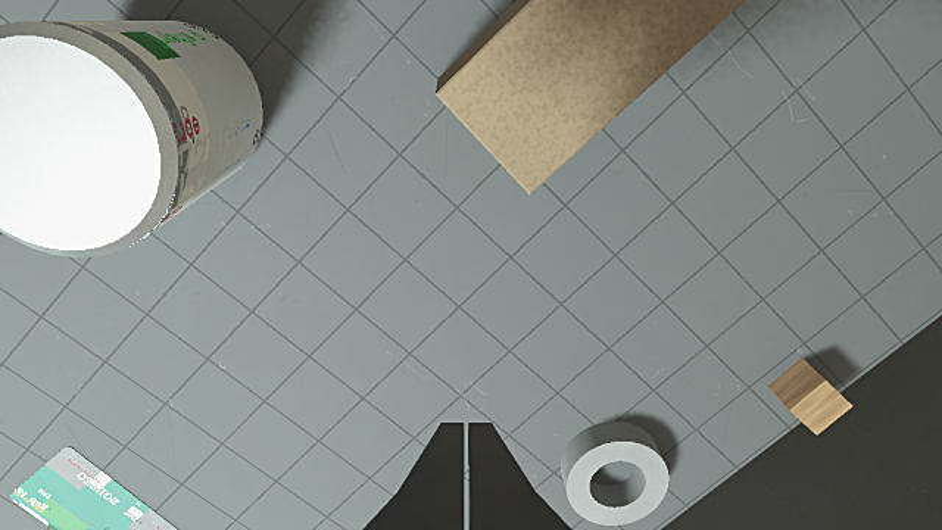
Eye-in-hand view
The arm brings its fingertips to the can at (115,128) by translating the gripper 107 mm left, 70 mm up and 62 mm forward.
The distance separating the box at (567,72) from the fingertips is 138 mm.
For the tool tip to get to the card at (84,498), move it 222 mm left, 158 mm down and 171 mm forward.
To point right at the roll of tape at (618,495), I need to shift 89 mm right and 157 mm down.
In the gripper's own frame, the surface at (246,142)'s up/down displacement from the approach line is 52 mm up.
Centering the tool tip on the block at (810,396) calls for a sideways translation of 181 mm right.
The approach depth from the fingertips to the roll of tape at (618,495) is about 170 mm.
